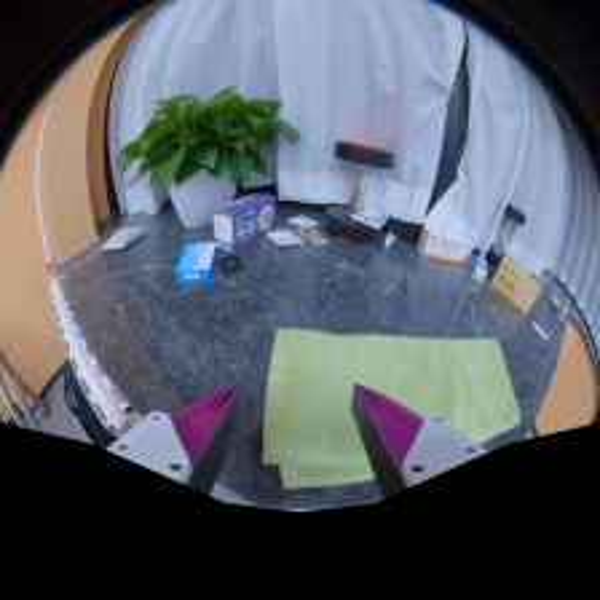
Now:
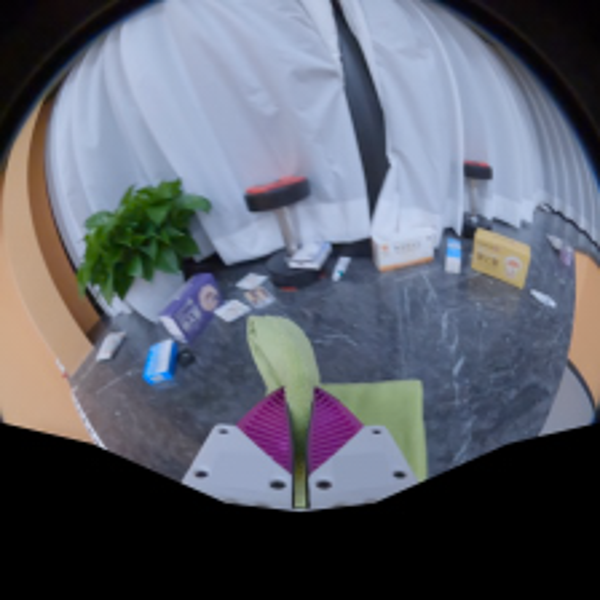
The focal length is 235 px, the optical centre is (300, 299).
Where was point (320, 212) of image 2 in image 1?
[388, 188]
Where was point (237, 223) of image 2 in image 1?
[310, 165]
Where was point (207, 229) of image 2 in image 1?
[280, 159]
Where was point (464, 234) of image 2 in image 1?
[487, 258]
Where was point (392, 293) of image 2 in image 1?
[433, 275]
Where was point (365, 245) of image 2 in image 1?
[416, 229]
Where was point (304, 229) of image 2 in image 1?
[368, 195]
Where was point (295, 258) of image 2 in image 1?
[361, 214]
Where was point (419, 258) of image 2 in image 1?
[453, 258]
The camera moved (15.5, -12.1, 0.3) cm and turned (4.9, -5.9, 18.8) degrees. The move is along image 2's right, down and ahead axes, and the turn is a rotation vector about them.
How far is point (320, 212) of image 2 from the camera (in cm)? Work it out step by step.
Match in image 1: (388, 188)
Lens distortion: too large to triangulate
Depth by eye ≈ 60.4 cm
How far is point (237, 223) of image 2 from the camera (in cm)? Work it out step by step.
Match in image 1: (310, 165)
Lens distortion: too large to triangulate
Depth by eye ≈ 63.8 cm
